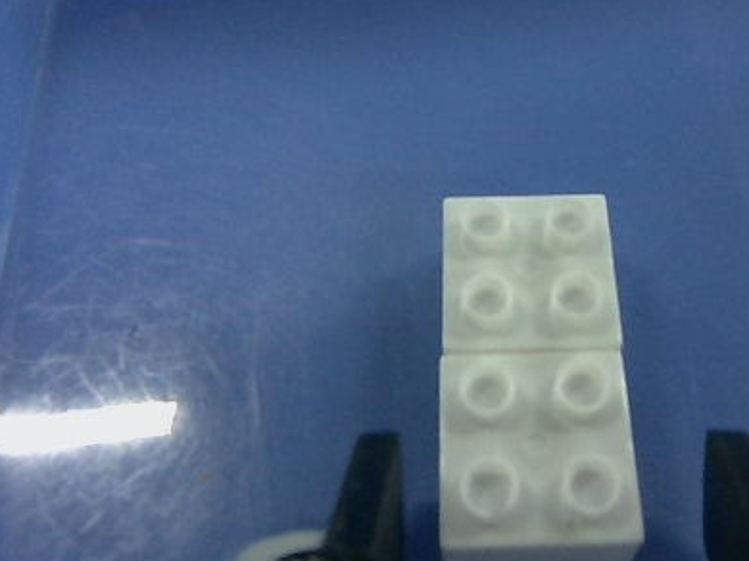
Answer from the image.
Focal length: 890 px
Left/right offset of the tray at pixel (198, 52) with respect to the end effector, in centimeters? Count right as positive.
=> -8.4
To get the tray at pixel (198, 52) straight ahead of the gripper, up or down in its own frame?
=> up
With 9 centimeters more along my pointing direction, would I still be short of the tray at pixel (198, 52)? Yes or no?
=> No
